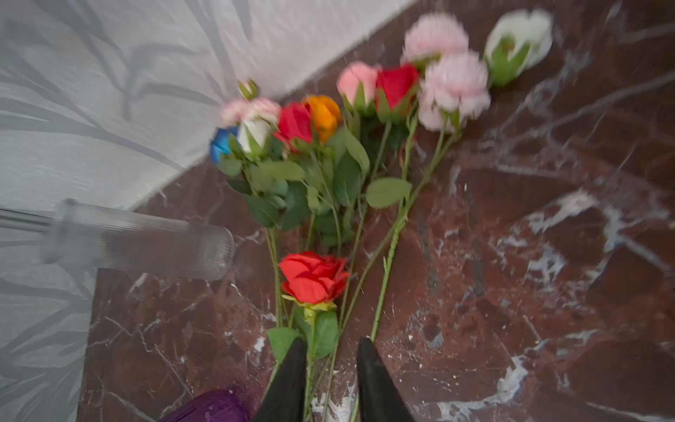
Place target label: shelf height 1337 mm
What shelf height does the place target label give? The label gives a shelf height of 1337 mm.
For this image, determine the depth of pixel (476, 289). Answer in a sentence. I'd say 23.1 centimetres.
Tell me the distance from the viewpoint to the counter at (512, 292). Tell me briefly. Roughly 21.8 centimetres.
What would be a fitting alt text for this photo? Colorful roses and other flowers with green stems lie on a reddish-brown marbled surface beside a clear ribbed vessel, with dark gripper fingers at the bottom edge.
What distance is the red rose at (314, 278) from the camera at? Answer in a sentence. The depth is 24.8 centimetres.
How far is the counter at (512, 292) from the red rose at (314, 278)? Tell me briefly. approx 18.7 centimetres
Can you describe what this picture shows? A loose bunch of red, pink, white, orange and blue flowers lies on a dark marbled surface, near a clear ribbed container, a pale patterned backdrop and a purple object at the bottom edge.
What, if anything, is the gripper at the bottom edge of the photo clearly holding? The gripper doesn't appear to be holding anything, though some flower stems lie close to its dark fingers.
